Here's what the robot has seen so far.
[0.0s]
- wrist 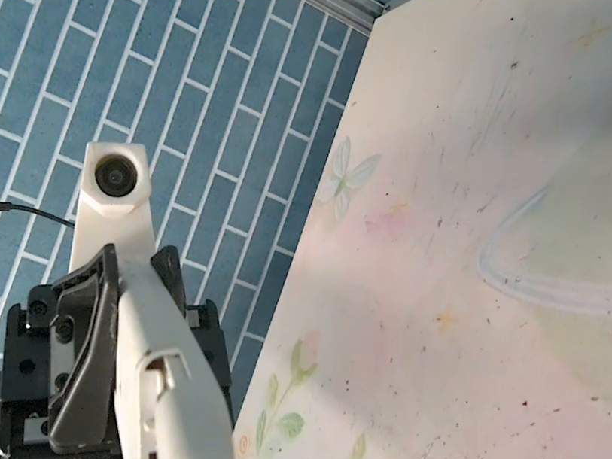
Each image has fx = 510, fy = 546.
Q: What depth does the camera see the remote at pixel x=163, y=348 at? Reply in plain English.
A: 4.4 inches or so.
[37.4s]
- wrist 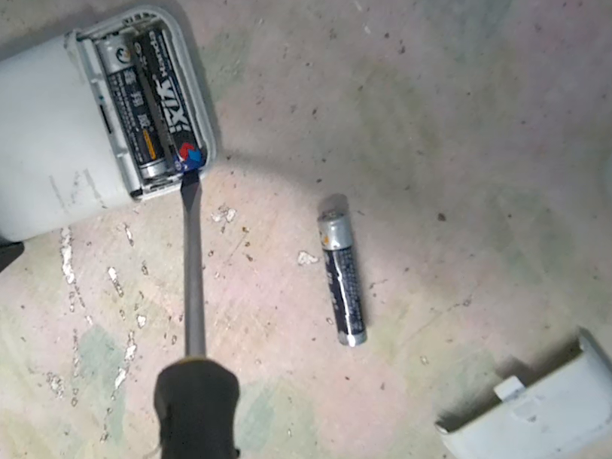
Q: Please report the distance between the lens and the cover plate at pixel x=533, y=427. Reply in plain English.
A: Close to 7.4 inches.
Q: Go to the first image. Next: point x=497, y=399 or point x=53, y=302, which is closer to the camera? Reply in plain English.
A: The closer one is point x=53, y=302.
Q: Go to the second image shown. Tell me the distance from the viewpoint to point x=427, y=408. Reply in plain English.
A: Approximately 7.8 inches.
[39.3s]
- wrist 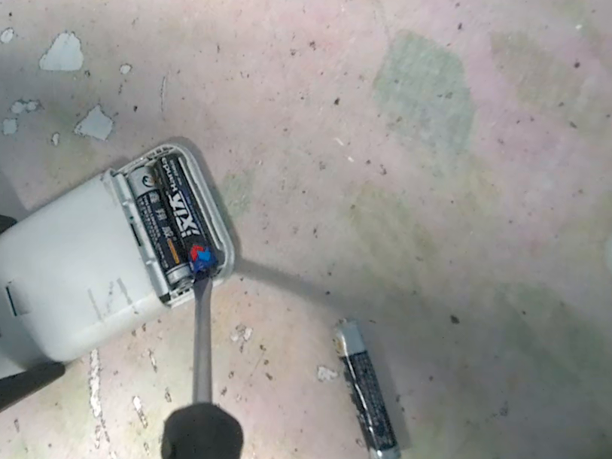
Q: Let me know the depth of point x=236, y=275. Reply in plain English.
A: 7.4 inches, roughly.
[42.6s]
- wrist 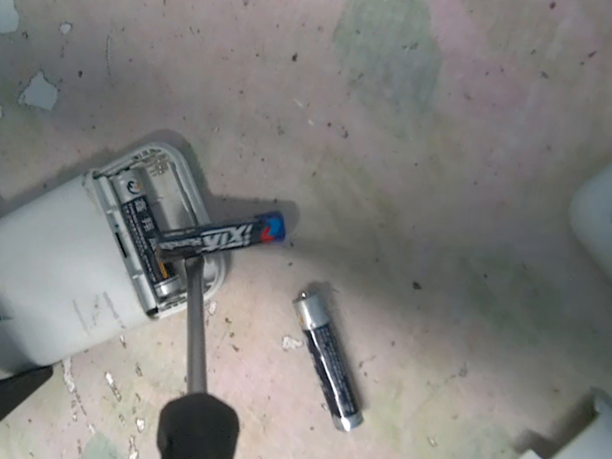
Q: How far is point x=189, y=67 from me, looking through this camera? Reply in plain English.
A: Roughly 7.0 inches from the viewpoint.
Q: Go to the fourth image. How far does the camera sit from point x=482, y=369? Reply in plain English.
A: It's 7.1 inches away.
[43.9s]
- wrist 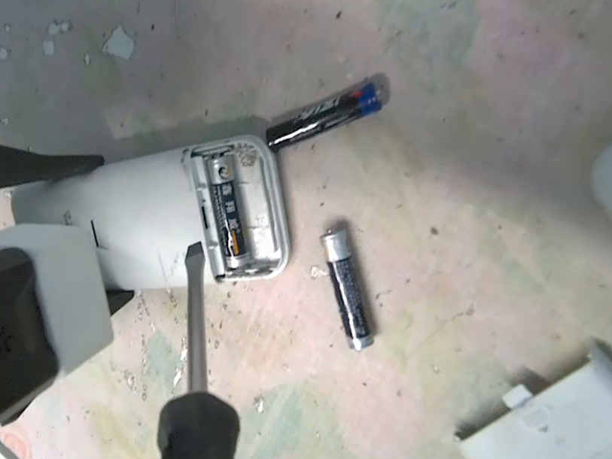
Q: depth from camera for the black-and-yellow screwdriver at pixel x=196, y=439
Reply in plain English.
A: It's 3.8 inches away.
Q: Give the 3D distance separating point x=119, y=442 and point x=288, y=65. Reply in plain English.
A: Around 7.5 inches.
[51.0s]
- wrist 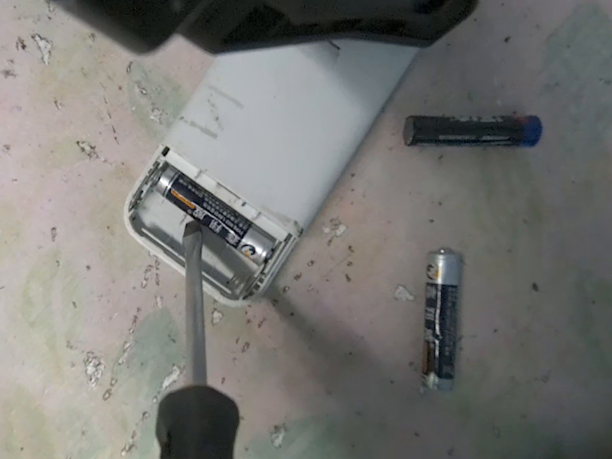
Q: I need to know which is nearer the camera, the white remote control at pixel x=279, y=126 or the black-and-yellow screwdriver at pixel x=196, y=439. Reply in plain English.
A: Looks like the black-and-yellow screwdriver.
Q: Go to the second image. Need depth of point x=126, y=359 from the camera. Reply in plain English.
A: It's about 7.4 inches away.
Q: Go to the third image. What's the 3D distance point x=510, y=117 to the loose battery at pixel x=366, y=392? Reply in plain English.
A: Around 3.9 inches.
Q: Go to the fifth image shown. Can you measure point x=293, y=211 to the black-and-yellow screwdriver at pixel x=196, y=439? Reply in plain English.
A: Roughly 4.8 inches in a straight line.
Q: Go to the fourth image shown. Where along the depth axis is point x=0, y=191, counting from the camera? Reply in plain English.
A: Close to 7.2 inches.
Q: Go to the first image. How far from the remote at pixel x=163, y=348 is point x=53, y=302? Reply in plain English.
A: Close to 5.0 inches.
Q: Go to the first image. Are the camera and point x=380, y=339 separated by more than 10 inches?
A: Yes.
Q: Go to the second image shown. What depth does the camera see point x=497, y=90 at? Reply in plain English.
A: The camera is 6.8 inches from point x=497, y=90.
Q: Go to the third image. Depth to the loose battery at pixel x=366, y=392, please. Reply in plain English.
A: 6.8 inches from the camera.
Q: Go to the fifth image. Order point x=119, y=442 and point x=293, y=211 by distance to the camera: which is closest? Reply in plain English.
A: Point x=293, y=211 is closer to the camera.
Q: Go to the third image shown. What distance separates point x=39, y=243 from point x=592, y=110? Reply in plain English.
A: 7.7 inches or so.
